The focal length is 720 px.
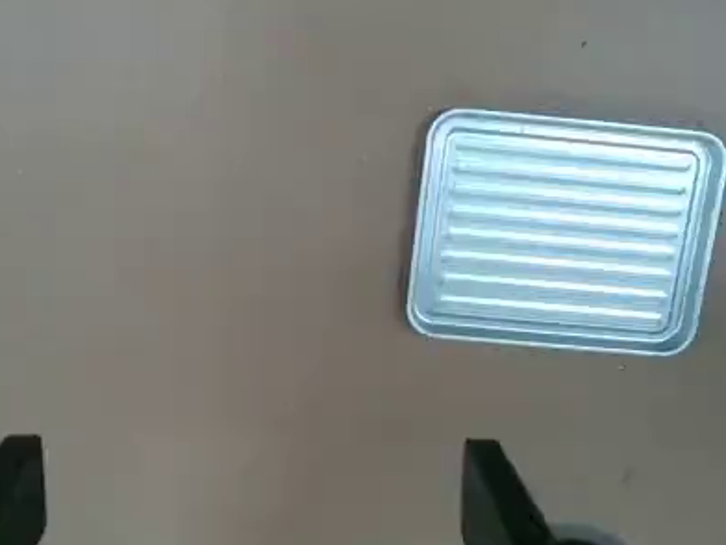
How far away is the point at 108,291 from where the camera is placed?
24.27 inches

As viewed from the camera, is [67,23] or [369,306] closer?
[67,23]

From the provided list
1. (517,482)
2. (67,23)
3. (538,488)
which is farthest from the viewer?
(538,488)

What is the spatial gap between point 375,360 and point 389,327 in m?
0.034

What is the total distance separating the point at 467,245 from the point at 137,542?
0.413 meters

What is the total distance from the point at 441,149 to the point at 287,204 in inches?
5.41

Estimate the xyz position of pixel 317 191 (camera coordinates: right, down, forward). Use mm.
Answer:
(-40, -69, 612)

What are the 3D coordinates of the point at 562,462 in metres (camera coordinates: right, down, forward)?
(0.181, 0.174, 0.696)

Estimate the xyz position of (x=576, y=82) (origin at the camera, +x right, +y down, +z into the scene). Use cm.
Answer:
(17.8, -16.0, 61.0)

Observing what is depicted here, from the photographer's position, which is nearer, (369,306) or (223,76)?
(223,76)

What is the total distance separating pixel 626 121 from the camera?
0.622m

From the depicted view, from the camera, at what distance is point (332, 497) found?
2.245 ft

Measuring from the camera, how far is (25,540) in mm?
130

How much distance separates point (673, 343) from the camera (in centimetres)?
66.6

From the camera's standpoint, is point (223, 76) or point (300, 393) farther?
point (300, 393)

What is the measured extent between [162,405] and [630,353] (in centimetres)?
42.0

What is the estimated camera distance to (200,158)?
1.954 feet

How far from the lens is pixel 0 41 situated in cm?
55.5

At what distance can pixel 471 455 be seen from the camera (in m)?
0.139

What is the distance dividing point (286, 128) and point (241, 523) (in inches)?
14.54

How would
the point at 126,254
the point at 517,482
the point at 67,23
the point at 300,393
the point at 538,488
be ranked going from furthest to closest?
the point at 538,488 → the point at 300,393 → the point at 126,254 → the point at 67,23 → the point at 517,482

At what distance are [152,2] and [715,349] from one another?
57.8 cm

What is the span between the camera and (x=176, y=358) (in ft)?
2.091
